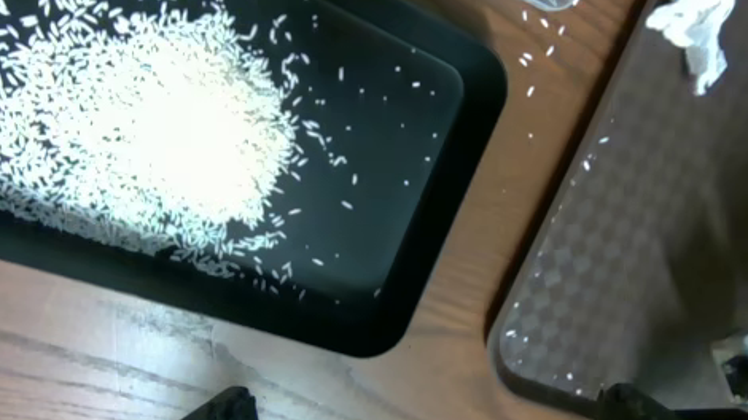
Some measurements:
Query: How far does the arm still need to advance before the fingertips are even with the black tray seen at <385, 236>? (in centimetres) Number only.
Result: 21.6
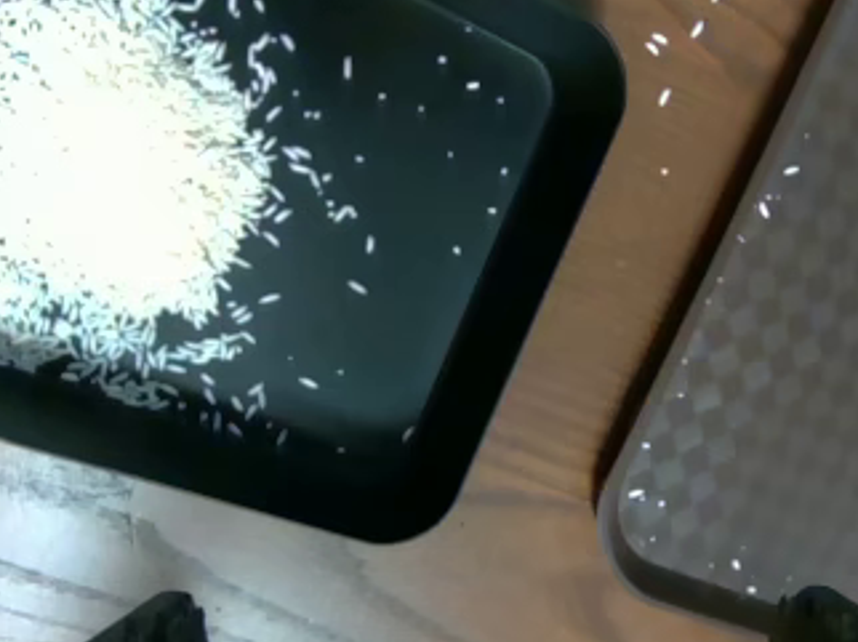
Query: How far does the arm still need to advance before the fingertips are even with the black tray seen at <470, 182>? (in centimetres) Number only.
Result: 23.3
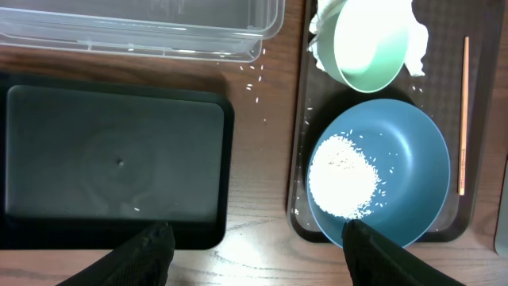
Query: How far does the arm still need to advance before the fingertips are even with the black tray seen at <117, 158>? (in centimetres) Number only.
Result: 20.1
